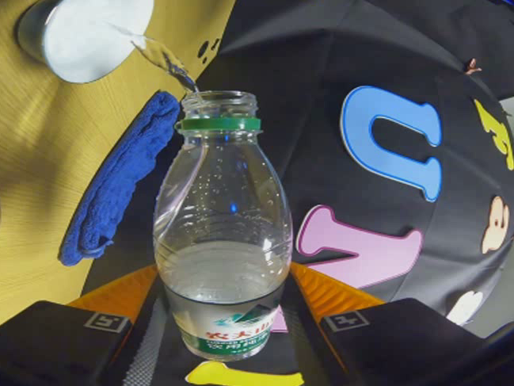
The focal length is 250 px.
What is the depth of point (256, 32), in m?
0.538
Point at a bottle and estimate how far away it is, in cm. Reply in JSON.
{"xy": [220, 221], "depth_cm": 9.9}
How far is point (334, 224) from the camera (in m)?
0.496
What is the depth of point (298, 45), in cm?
53.3
